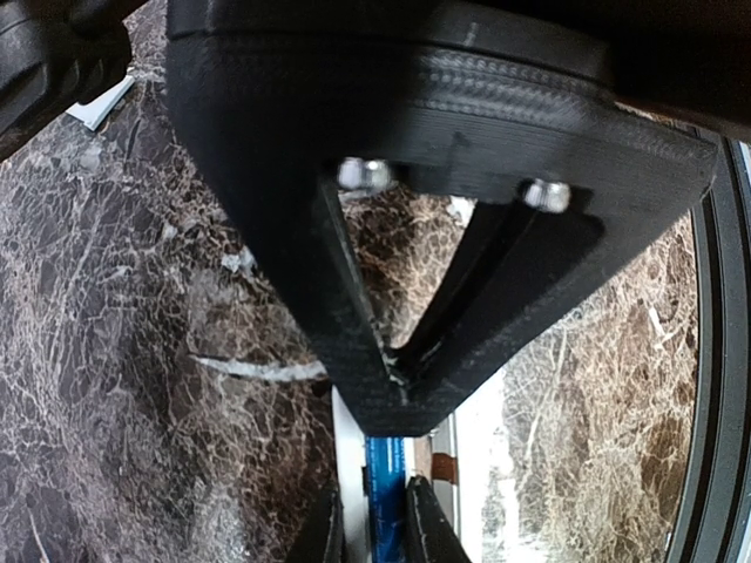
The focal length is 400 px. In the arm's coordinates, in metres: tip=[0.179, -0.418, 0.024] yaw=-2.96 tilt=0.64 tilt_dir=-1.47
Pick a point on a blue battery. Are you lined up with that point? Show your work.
Blue battery: pixel (384, 452)
Going straight down, the gripper lands at: (375, 496)
Error right in the picture: about 0.002 m
Error up in the picture: about 0.013 m
Picture right, in the arm's axes = (cos(yaw), sin(yaw)) = (cos(-2.96), sin(-2.96)) = (-0.984, -0.181)
Picture up, in the arm's axes = (-sin(yaw), cos(yaw)) = (0.181, -0.984)
Move = error right * picture right + error up * picture up = 0.002 * (-0.984, -0.181) + 0.013 * (0.181, -0.984) = (0.000, -0.013) m
Target = tip + move = (0.179, -0.418) + (0.000, -0.013) = (0.179, -0.431) m
Length of the move = sqrt(0.000^2 + (-0.013)^2) = 0.013 m
Lined up (within 0.02 m)? 0.013 < 0.02, so yes
